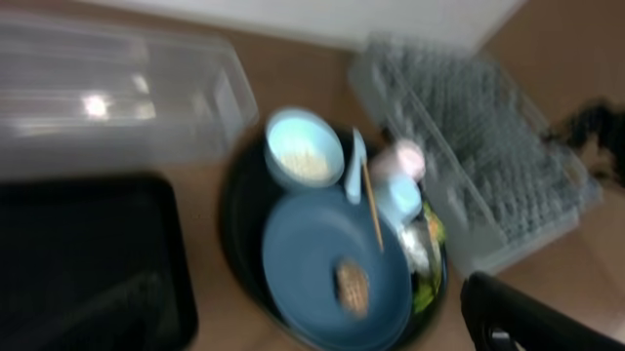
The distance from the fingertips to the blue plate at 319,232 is 34.7 cm.
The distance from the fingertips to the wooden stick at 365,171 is 41.0 cm.
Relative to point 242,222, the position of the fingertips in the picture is lower.
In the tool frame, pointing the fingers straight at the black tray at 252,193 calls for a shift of 8.4 cm left and 13.7 cm down.
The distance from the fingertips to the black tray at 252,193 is 34.2 cm.
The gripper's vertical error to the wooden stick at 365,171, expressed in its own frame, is 13.9 cm down.
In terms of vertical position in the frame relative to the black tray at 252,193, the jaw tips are further down.
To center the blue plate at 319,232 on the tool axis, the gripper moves 0.7 cm right and 19.1 cm down.
